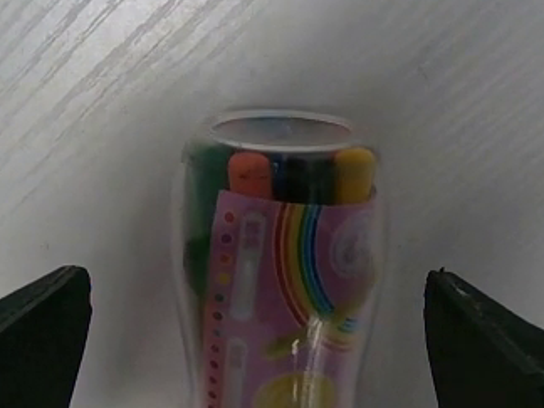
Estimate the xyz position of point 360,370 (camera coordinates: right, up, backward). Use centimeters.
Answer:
(2.5, -4.8, -18.9)

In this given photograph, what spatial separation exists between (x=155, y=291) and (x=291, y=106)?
0.06 metres

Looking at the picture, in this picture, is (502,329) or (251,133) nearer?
(502,329)

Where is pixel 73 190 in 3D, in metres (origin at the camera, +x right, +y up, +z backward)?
(-0.052, 0.003, -0.172)

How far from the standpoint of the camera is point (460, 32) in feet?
0.53

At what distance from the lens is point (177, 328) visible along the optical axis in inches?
7.24

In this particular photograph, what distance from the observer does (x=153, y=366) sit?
18.8cm

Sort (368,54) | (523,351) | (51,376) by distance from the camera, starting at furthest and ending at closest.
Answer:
(368,54) > (51,376) > (523,351)

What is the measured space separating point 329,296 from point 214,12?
0.243 feet

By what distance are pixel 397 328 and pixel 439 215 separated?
0.113 ft

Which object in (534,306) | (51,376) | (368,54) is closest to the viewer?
(51,376)

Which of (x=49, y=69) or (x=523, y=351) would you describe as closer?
(x=523, y=351)

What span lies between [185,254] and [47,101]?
0.06 m

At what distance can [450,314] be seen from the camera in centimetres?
12.5

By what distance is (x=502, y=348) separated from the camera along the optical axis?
0.10 meters

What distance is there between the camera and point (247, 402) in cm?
14.4

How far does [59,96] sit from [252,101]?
4.8 centimetres

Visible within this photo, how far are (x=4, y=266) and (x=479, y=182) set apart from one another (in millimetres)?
129

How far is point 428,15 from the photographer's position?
0.526 feet

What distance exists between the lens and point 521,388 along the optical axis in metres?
0.09

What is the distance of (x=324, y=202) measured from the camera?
0.424 ft

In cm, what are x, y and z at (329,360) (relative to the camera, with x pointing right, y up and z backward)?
(1.3, -3.4, -14.2)

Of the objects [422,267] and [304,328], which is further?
[422,267]
